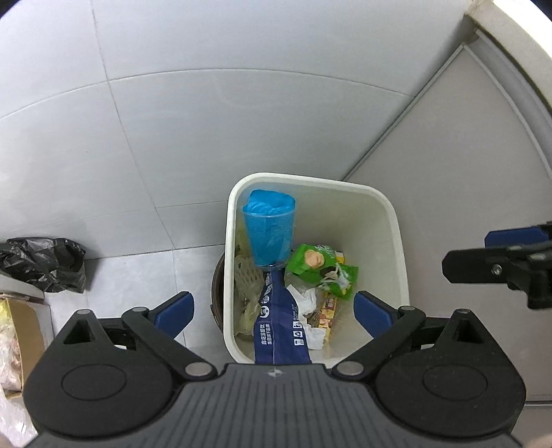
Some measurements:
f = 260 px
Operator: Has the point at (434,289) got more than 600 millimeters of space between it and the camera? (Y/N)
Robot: N.
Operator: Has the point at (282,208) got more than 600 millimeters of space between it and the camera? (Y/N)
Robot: N.
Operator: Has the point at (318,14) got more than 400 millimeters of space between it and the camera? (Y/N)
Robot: N.
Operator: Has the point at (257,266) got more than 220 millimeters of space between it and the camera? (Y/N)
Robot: Y.
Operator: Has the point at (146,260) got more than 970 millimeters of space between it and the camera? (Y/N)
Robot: N.
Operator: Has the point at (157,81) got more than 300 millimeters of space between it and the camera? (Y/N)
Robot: N.
